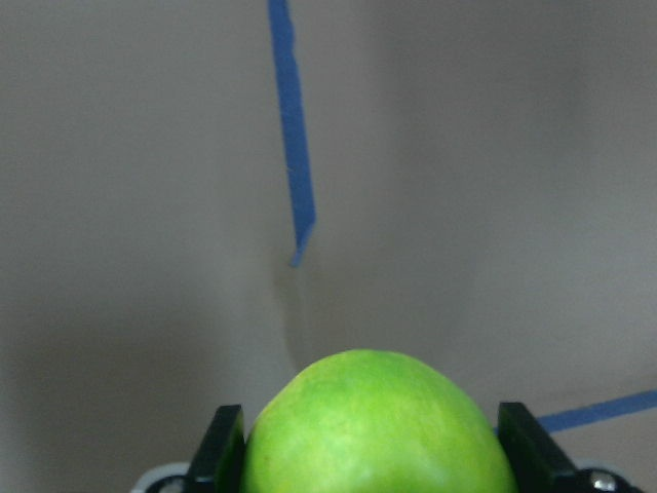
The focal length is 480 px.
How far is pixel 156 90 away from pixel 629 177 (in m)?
0.221

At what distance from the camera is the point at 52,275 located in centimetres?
19.3

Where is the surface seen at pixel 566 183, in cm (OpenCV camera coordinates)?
(11.2, -3.1, 22.6)

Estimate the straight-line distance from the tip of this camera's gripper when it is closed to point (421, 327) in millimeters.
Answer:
70

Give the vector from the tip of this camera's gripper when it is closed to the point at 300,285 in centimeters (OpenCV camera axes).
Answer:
(-2.6, -4.1, 4.9)

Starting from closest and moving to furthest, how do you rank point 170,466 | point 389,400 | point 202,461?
point 202,461
point 389,400
point 170,466

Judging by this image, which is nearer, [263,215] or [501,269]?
[263,215]

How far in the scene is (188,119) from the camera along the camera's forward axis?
0.196 metres

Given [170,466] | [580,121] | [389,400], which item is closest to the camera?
[389,400]

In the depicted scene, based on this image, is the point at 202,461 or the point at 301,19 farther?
the point at 301,19

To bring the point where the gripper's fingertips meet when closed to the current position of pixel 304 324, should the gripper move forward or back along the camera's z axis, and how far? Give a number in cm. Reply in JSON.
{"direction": "forward", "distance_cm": 5.1}

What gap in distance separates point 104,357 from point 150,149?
3.50 inches

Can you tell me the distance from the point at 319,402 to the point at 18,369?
133mm

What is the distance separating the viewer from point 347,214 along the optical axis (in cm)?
21.0

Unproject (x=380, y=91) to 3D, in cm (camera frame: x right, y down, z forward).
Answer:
(2.1, -6.8, 20.8)

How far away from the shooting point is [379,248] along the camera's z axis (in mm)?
214

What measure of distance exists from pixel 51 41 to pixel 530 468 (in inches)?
8.70

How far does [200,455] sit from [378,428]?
5.3 centimetres

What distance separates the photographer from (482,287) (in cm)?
22.4

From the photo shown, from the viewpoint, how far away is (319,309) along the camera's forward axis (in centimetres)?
21.2

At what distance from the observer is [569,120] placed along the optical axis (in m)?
0.224

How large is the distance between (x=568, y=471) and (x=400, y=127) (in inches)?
5.82

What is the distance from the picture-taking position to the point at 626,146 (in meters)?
0.229

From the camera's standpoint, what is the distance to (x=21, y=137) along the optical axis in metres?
0.187

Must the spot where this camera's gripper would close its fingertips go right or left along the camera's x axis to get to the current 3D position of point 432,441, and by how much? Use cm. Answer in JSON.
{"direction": "right", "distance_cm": 1.8}

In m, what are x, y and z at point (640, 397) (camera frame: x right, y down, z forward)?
(0.158, 0.077, 0.243)

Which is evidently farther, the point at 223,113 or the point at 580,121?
the point at 580,121
